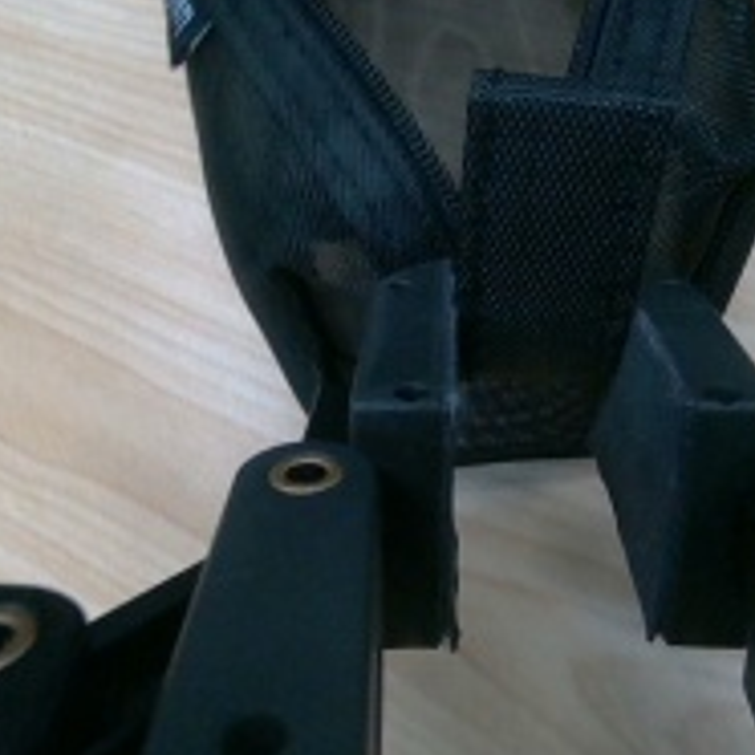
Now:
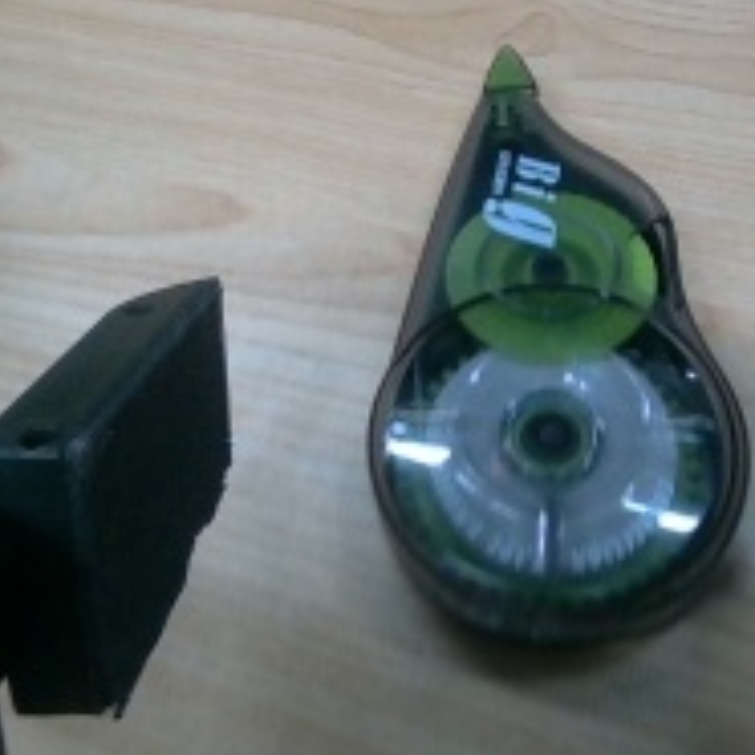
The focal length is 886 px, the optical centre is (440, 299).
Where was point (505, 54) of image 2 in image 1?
out of view
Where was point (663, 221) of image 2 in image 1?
out of view
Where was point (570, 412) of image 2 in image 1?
out of view
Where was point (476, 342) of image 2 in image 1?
out of view
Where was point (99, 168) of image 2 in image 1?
out of view
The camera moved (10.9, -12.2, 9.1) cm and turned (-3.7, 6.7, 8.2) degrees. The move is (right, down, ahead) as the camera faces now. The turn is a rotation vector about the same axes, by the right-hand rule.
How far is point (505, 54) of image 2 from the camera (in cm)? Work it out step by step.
Match in image 1: out of view, so can't triangulate
Estimated depth ≈ 16.1 cm
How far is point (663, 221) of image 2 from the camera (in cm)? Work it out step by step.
Match in image 1: out of view, so can't triangulate
Estimated depth ≈ 13.5 cm
